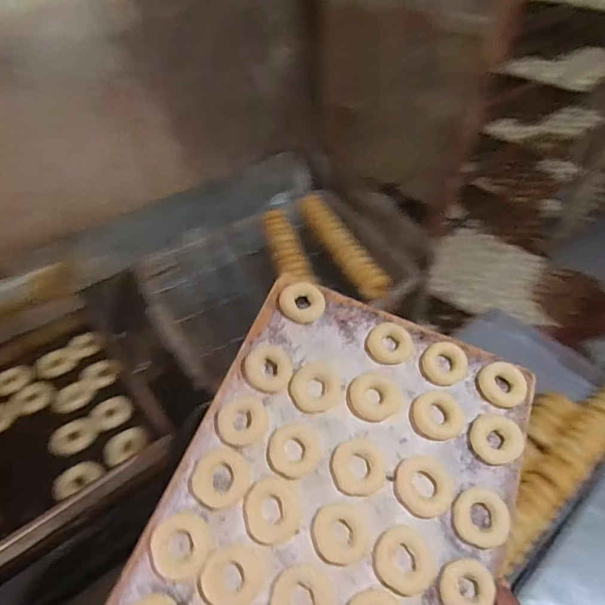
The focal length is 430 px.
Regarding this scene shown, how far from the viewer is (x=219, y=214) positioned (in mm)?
1357

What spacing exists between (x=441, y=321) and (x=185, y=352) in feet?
2.919

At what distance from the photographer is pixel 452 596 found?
1.636 ft

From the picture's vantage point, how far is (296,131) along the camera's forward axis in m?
1.352

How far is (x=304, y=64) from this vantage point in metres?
1.243

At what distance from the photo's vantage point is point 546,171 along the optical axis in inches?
63.96

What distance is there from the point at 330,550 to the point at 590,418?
0.626 m

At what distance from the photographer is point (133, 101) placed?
1106 millimetres

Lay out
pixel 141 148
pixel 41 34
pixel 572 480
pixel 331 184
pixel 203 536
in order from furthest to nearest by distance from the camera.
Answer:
pixel 331 184 > pixel 141 148 > pixel 41 34 > pixel 572 480 > pixel 203 536

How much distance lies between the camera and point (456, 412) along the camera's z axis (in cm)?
59.2

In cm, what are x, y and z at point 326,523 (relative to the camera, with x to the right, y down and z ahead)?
(2.9, 27.5, 53.0)

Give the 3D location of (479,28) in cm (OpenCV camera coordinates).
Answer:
(38.7, -60.0, 93.6)

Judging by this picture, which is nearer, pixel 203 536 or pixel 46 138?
pixel 203 536

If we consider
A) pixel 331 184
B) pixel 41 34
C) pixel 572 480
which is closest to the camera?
pixel 572 480

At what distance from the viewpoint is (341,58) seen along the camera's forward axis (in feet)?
3.930

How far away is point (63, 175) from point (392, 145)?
2.892ft

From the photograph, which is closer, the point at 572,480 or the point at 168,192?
the point at 572,480

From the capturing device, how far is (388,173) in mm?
1301

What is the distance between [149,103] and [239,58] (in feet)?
0.943

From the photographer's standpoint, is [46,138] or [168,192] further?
[168,192]

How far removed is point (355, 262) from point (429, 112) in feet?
1.439

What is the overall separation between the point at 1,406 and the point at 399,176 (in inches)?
46.32

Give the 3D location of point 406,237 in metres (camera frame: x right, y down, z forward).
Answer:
(0.314, -0.195, 1.284)
